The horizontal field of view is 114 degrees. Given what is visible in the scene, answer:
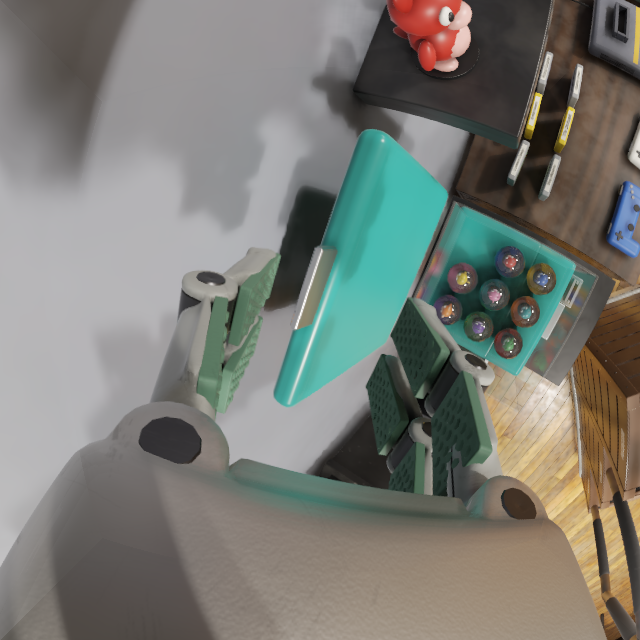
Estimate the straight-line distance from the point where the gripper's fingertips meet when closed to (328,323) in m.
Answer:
0.070

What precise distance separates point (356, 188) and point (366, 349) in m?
0.179

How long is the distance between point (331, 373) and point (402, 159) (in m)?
0.165

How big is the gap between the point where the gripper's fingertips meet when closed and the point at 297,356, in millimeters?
77

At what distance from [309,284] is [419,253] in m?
0.174

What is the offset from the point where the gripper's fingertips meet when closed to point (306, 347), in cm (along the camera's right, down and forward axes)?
(-1.1, 0.8, 7.0)

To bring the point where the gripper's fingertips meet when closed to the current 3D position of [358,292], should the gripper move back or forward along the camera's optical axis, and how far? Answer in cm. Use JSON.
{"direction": "forward", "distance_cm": 8.6}

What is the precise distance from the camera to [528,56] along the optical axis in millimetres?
133

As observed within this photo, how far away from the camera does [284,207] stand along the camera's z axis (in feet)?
0.721

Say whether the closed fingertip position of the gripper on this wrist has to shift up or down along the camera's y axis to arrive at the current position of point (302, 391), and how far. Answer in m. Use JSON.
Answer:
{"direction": "down", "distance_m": 0.040}

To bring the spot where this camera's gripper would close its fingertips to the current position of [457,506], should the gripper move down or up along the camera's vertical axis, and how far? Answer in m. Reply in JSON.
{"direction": "down", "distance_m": 0.021}

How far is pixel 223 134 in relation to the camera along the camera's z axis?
0.144m

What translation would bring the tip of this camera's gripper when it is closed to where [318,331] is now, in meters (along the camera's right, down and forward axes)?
(-0.004, -0.003, 0.066)

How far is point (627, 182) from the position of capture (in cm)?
39.2

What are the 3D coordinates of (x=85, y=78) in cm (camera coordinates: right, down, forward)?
(-8.7, -9.0, 7.3)

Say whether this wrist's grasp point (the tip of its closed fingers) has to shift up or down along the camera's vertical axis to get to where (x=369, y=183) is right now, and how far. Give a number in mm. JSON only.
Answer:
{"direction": "up", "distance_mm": 81}

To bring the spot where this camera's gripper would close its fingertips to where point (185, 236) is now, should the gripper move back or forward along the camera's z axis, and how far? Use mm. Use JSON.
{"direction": "forward", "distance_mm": 31}

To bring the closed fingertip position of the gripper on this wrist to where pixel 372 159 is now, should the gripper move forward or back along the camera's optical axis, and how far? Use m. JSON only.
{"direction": "forward", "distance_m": 0.023}

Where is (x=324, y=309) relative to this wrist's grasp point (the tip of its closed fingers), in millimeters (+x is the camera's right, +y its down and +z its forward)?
(0, -16, 60)

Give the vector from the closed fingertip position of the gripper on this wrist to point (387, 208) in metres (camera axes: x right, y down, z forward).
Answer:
(0.039, -0.078, 0.058)
